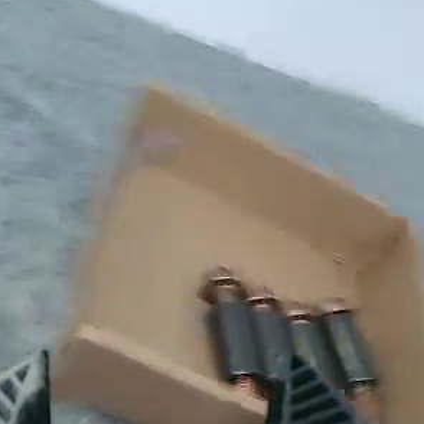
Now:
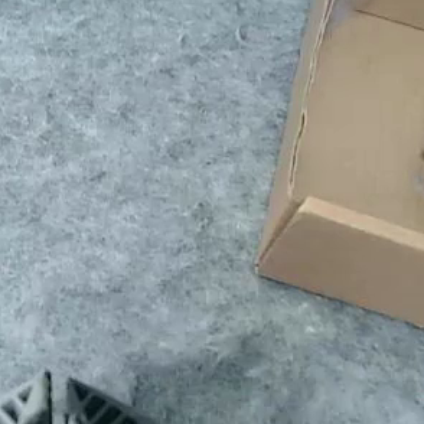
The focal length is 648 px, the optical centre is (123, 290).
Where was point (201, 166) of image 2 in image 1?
[2, 280]
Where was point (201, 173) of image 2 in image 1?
[2, 286]
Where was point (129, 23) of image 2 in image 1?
out of view
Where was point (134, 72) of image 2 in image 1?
out of view
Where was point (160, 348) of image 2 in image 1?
out of view
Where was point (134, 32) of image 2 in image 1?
out of view
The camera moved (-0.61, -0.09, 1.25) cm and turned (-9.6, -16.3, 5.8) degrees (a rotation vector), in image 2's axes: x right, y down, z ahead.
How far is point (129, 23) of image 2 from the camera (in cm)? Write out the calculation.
In image 1: out of view, so can't triangulate
Depth by eye ≈ 24.3 cm
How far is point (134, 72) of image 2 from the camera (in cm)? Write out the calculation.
In image 1: out of view, so can't triangulate
Depth by eye ≈ 23.2 cm
